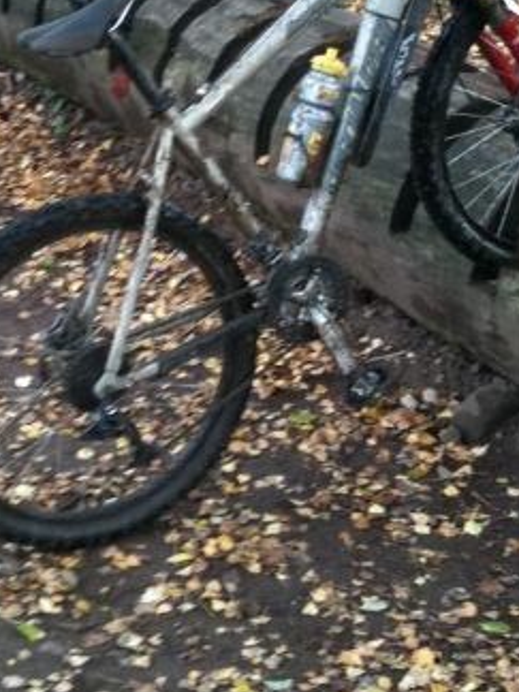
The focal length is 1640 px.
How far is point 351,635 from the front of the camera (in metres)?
3.72

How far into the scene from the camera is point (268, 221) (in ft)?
16.5

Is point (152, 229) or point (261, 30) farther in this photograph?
point (261, 30)

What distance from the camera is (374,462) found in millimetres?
4297

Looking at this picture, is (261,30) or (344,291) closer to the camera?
(344,291)

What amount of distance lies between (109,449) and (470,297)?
997mm

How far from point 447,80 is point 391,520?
108 centimetres

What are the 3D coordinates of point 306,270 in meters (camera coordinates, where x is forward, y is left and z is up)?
(4.07, -0.12, 0.19)

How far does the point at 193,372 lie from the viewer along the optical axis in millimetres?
4045

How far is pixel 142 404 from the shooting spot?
4056mm

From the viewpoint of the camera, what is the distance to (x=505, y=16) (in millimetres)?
4000

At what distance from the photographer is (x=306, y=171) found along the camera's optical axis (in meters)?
4.10

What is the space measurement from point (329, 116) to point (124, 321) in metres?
0.78

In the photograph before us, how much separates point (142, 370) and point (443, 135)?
94 centimetres

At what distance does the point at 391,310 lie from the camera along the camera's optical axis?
15.7ft

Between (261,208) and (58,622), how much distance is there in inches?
64.0

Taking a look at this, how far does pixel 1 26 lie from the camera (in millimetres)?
6389

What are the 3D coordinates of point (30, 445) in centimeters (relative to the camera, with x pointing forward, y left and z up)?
(404, 56, -24)

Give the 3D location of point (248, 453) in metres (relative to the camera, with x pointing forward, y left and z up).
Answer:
(4.38, 0.03, -0.28)

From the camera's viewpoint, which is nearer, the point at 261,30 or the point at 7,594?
the point at 7,594

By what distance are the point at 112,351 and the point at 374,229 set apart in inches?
39.0
